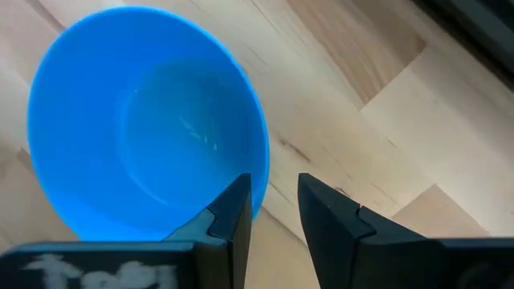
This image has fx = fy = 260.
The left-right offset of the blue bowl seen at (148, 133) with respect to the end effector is 7.8 cm left.
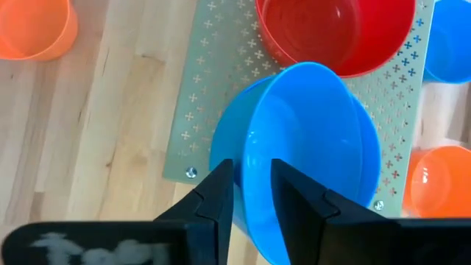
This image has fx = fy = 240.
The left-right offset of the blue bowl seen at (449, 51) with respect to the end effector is 32.4 cm right.
